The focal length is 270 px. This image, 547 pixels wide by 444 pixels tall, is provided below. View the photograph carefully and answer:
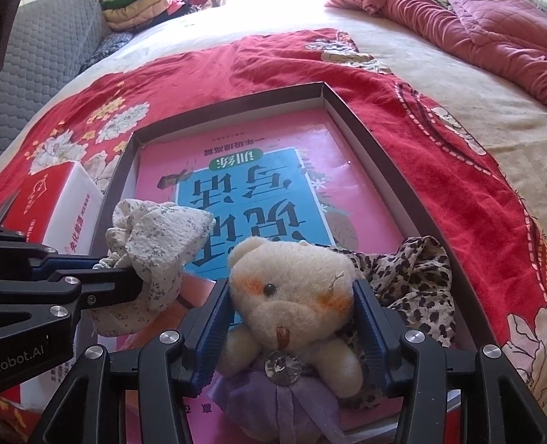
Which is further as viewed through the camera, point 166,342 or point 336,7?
point 336,7

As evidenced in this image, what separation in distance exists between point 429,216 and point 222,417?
16.4 centimetres

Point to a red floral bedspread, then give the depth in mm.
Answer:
[283,60], 351 mm

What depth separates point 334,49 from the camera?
0.429 meters

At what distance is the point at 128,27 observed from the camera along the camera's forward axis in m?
1.269

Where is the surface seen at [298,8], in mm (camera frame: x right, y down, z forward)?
(78, -831, 808)

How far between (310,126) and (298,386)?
23.3cm

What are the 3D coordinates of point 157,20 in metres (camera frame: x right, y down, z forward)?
(-0.805, -1.320, 1.300)

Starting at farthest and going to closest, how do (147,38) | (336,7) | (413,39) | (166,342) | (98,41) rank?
(98,41) > (147,38) > (336,7) > (413,39) > (166,342)

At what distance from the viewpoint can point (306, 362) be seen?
3.77 inches

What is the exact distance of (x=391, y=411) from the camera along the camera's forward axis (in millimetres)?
104

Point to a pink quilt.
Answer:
(497, 25)

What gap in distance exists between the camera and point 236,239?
0.618ft

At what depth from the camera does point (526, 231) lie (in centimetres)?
13.5

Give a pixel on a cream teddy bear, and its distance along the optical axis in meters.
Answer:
[287,287], 0.099 meters

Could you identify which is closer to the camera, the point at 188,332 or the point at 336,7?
the point at 188,332

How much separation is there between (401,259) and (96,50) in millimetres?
1750

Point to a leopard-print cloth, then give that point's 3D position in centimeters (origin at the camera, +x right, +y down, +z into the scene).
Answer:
[414,282], at (7.1, 3.2, 12.2)

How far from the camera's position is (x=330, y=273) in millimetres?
101

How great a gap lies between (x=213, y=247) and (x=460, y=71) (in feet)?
1.599

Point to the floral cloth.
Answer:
(160, 248)

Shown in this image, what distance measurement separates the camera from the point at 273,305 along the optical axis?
95 millimetres
